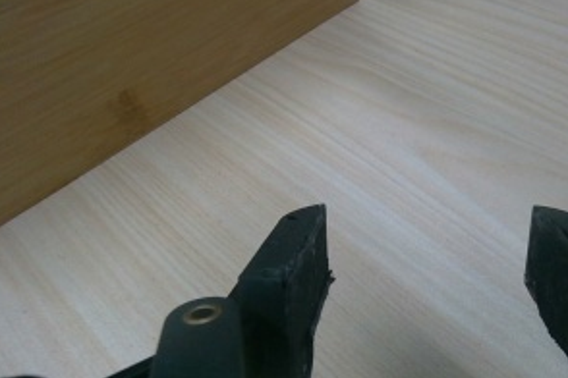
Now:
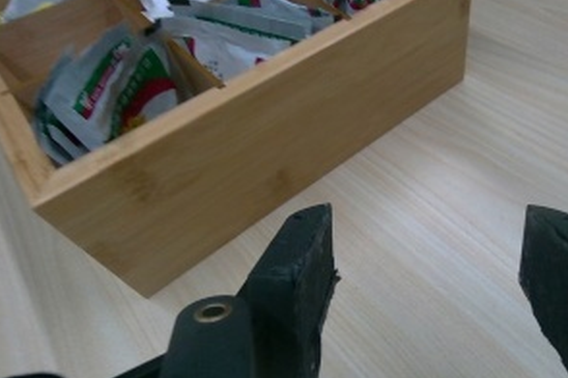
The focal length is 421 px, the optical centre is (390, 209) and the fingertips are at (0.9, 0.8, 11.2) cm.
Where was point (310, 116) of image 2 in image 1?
[151, 23]
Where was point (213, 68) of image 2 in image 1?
out of view
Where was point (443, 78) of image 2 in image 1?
out of view
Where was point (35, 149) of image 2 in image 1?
out of view
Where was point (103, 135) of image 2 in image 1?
out of view
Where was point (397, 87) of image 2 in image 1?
out of view
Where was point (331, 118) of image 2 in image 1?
[184, 30]
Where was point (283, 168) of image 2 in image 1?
[127, 89]
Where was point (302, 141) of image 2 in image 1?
[148, 57]
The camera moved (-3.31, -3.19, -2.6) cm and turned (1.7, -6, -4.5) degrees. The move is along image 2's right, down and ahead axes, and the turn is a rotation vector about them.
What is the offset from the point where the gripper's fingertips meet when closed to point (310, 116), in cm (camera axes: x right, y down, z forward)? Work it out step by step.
Same point in image 1: (151, 23)
Lens distortion: small
Without the rotation = (151, 23) rotated by (-1.7, 6, 4.5) degrees = (222, 31)
Shift in x = 222 - 310 = -88 px
Pixels from centre = 222 - 390 = -168 px
Depth = (focal length × move right - pixels from centre × move ahead) / shift = (421 × (-3.31) - (-168) × (-2.6)) / (-88) = (-1393.51 - 436.8) / (-88) = -1830.31 / (-88) = 20.8 cm
Right of the camera = (x - centre x) × depth / focal length = (310 - 390) × 20.8 / 421 = -4.0 cm
Down from the camera = (y - centre y) × depth / focal length = (116 - 209) × 20.8 / 421 = -4.6 cm
Offset = (right, down, depth) - fingertips = (-4.0, -4.6, 20.8) - (0.9, 0.8, 11.2) = (-4.9, -5.4, 9.6) cm
Between the fingers? no
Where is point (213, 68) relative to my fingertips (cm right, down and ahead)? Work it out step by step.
Same point in image 1: out of view, so can't triangulate
Estimated depth ≈ 21.6 cm
Right of the camera = (x - centre x) × depth / focal length = (213 - 390) × 21.6 / 421 = -9.1 cm
Down from the camera = (y - centre y) × depth / focal length = (68 - 209) × 21.6 / 421 = -7.2 cm
Offset = (right, down, depth) - fingertips = (-9.1, -7.2, 21.6) - (0.9, 0.8, 11.2) = (-10.0, -8.0, 10.4) cm
Between the fingers? no
